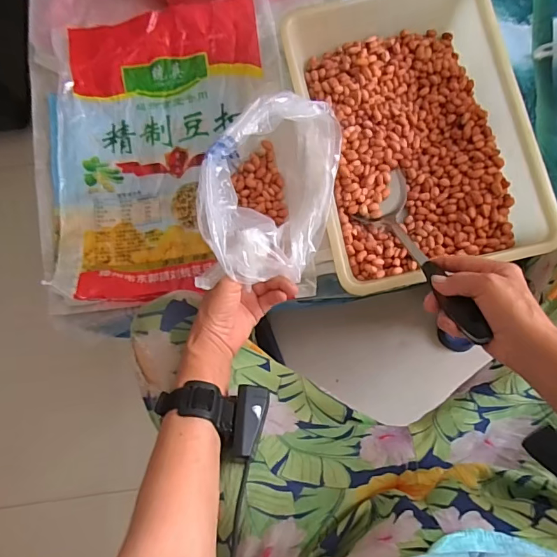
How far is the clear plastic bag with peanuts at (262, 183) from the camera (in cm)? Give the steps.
Edge pixels: (282, 92), (248, 286)
Physical size ≈ 23.2 cm
Size in the image = √((282 - 248)² + (286 - 92)²) = 197 px
Focal length ≈ 430 px
Depth = focal length × physical size / size in the image = 430 × 23.2 / 197 = 50.6 cm
